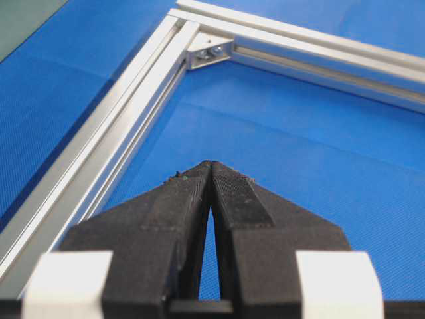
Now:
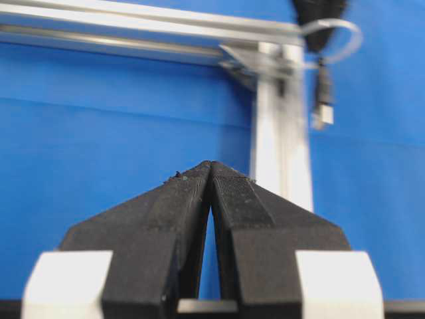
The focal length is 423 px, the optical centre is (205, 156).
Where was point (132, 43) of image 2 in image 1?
[362, 83]
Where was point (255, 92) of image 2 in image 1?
out of view
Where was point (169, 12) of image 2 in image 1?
[405, 57]
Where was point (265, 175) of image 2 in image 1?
out of view
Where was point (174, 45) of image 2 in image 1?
[405, 91]
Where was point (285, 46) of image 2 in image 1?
out of view
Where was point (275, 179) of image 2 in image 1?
out of view
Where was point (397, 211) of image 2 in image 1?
out of view
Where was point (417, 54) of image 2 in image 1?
out of view
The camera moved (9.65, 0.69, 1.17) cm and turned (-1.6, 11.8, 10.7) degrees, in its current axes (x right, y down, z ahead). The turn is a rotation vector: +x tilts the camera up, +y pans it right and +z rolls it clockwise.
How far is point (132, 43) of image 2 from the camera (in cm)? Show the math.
Match in image 1: (362, 83)
Lens distortion: small
Without the rotation = (362, 83) rotated by (1.6, -11.8, -10.7) degrees = (253, 56)
Parallax in x = 253 − 132 = 121 px
Pixels from centre = 253 − 205 = 48 px
Depth = (focal length × move right − pixels from centre × move ahead) / parallax = (423 × 9.65 − 48 × 1.17) / 121 = (4081.95 − 56.16) / 121 = 4025.79 / 121 = 33.3 cm
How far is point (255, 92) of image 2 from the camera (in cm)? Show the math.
Match in image 1: out of view, so can't triangulate
Estimated depth ≈ 31.3 cm
